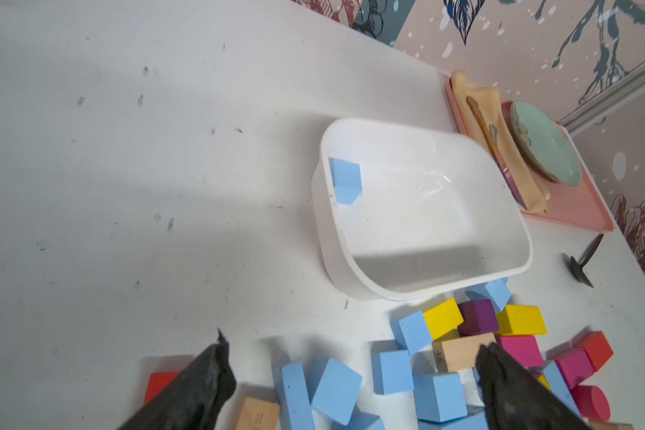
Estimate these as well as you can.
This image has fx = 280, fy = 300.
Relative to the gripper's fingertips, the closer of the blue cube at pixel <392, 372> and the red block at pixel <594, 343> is the blue cube.
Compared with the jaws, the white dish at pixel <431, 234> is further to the right in the image.
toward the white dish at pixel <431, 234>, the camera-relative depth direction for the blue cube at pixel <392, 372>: farther
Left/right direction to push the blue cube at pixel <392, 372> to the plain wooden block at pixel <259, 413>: left.
